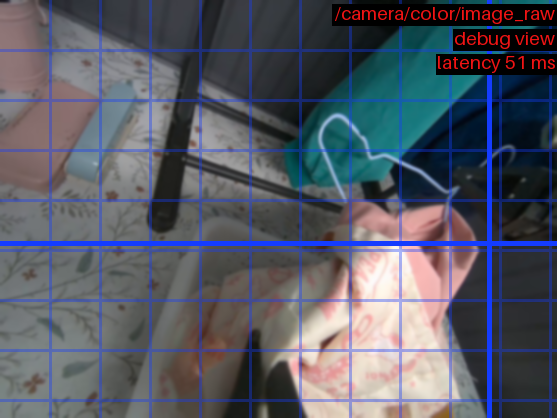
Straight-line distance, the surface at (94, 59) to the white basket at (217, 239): 40.6 cm.
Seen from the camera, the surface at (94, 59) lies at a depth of 40.3 cm.
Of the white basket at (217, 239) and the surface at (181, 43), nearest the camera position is the white basket at (217, 239).
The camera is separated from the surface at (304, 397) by 14.1 cm.
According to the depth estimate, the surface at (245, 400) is 6.2 cm from the camera.
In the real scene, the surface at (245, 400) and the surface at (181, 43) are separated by 62.9 cm, point to point.
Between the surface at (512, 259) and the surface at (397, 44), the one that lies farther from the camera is the surface at (512, 259).
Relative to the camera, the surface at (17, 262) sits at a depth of 24.0 cm.
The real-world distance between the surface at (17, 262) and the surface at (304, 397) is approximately 32.7 cm.
